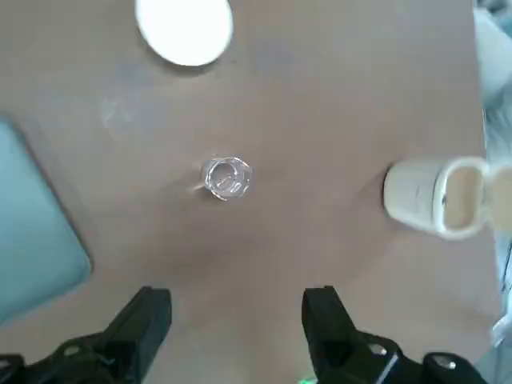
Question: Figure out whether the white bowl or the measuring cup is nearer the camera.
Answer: The white bowl

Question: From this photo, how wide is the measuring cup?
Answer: 7.7 cm

